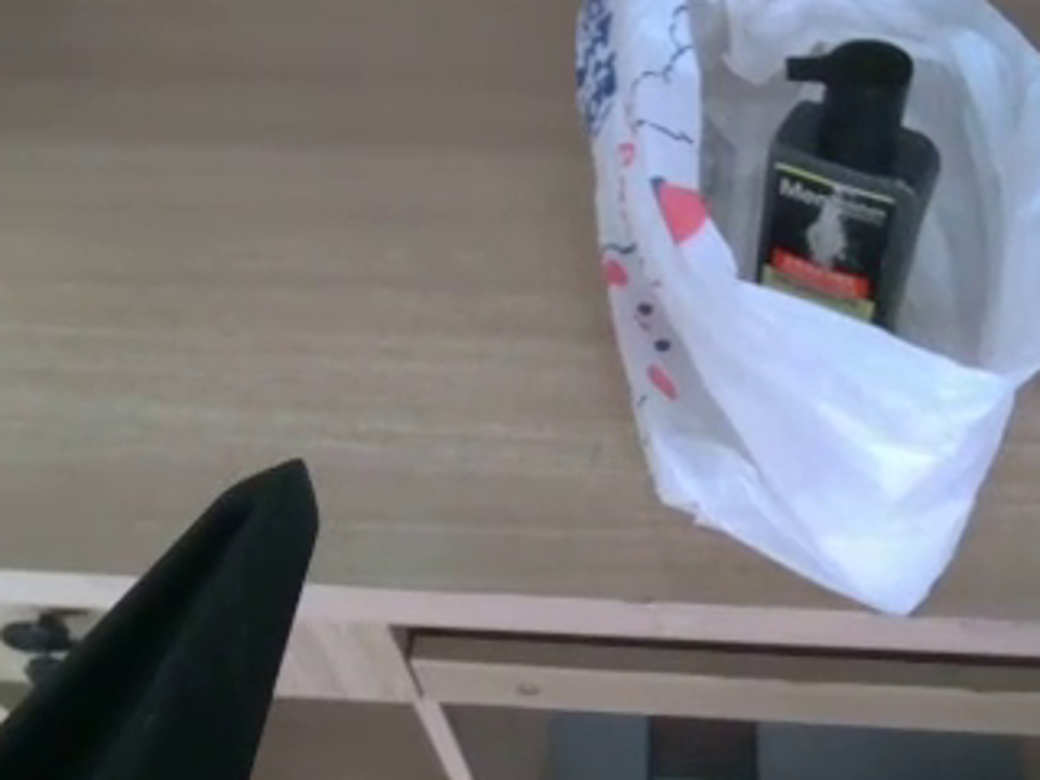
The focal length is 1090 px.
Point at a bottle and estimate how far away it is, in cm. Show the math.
Position in the image: (856, 164)
Endpoints: (772, 163), (931, 194)
Size in pixels = √((931 − 772)² + (194 − 163)²) = 162 px
Actual size ≈ 5.9 cm
Distance from the camera = focal length × actual size / size in pixels = 1090 × 5.9 / 162 = 39.7 cm
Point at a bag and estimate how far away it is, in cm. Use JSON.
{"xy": [817, 420], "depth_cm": 33.5}
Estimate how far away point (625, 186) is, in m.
0.39
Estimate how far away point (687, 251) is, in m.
0.34
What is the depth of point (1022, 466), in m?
0.44
